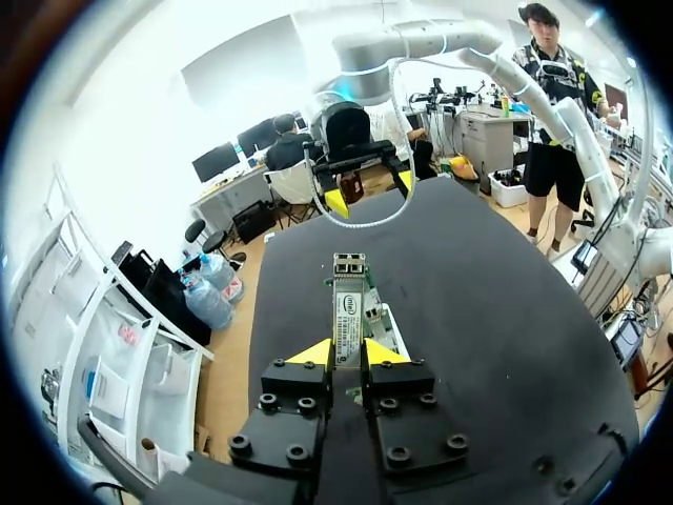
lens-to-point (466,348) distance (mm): 298
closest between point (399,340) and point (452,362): point (452,362)
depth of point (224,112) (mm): 2090
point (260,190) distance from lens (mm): 2863
